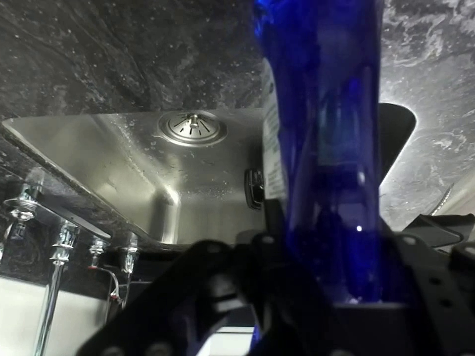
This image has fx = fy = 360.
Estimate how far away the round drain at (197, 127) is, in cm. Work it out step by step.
True size ≈ 10.6 cm
Opposite edges: (162, 129), (225, 127)
Size in the image = √((225 - 162)² + (129 - 127)²) = 63 px
Depth = focal length · true size / size in the image = 360 · 10.6 / 63 = 60.6 cm
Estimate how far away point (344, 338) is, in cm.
7.4
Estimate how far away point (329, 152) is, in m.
0.127
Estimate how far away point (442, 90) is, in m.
0.278
